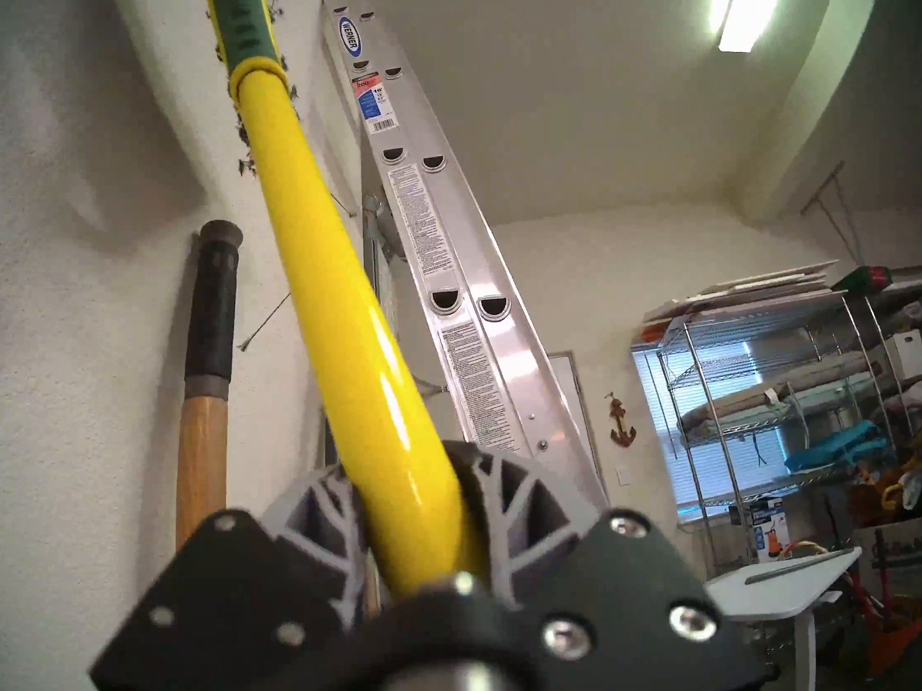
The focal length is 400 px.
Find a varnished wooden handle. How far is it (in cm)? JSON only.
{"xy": [203, 425], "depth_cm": 28.6}
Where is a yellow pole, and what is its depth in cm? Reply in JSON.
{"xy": [391, 451], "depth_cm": 9.6}
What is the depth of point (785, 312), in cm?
215.8
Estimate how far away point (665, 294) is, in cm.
279.3
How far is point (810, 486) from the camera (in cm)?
205.2
